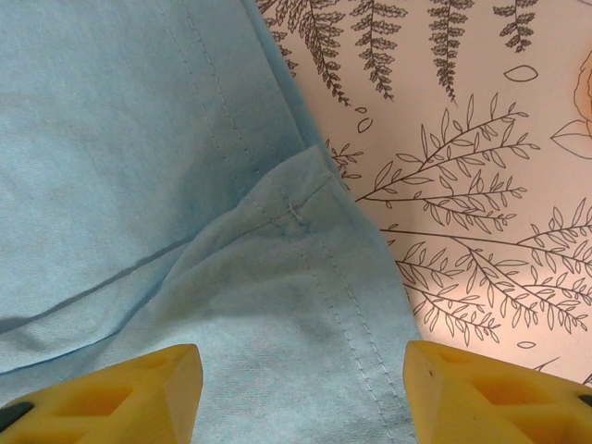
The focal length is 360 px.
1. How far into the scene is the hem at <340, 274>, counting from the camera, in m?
0.107
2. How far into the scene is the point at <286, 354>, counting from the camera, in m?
0.109
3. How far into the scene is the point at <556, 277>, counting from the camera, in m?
0.112
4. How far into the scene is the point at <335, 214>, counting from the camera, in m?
0.104
